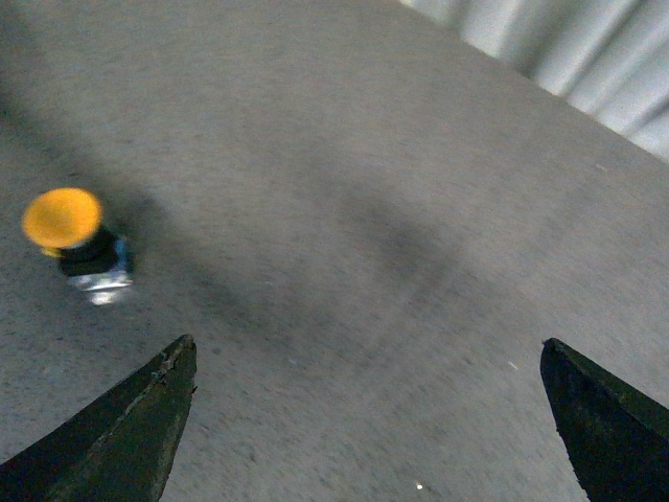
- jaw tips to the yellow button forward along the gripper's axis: 0.126 m
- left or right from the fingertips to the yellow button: left
